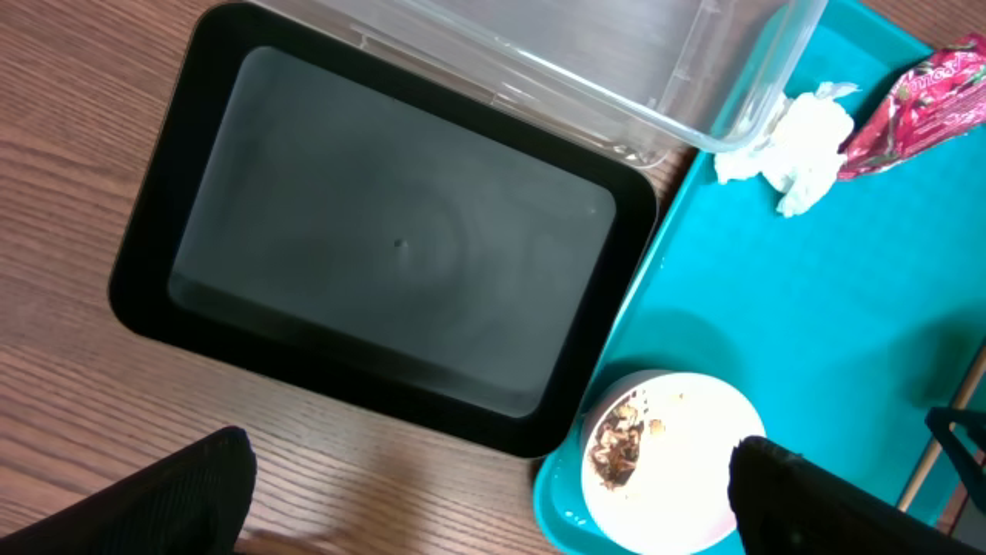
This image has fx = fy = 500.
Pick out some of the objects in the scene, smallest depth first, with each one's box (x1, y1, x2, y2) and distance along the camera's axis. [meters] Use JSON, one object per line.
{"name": "black plastic part", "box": [109, 3, 656, 456], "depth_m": 0.270}
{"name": "black rectangular tray", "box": [109, 3, 656, 456], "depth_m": 0.308}
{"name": "crumpled white tissue", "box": [713, 82, 858, 217], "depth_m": 0.311}
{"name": "clear plastic container", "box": [254, 0, 826, 166], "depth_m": 0.323}
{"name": "pink foil wrapper", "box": [838, 34, 986, 180], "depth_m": 0.327}
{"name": "white bowl", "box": [582, 370, 764, 555], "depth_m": 0.340}
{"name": "blue tray", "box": [533, 0, 986, 553], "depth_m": 0.360}

